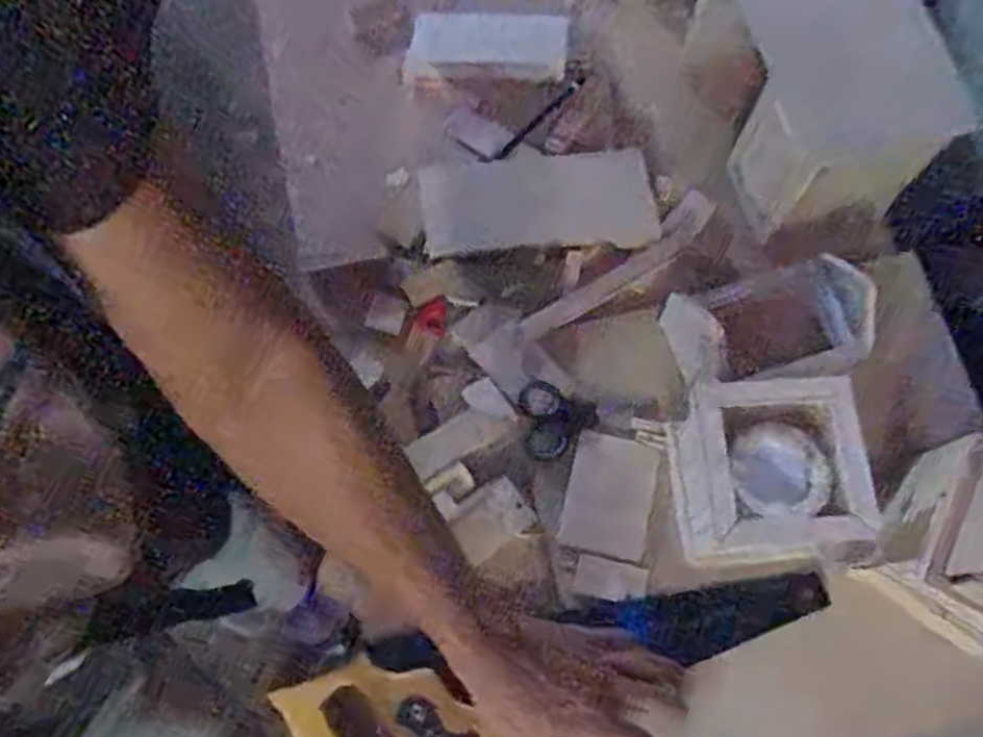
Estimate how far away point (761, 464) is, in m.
0.486
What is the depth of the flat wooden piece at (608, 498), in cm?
57.3
